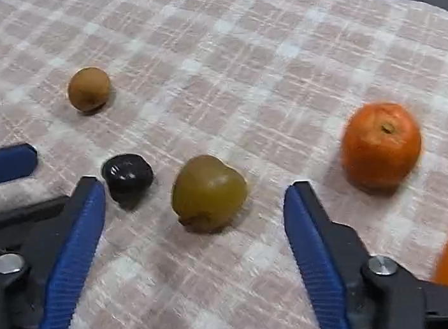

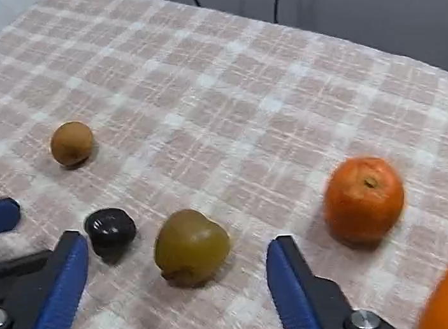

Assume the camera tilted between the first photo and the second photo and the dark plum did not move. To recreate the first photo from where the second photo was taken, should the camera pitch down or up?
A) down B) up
A)
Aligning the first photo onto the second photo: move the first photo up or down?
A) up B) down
B)
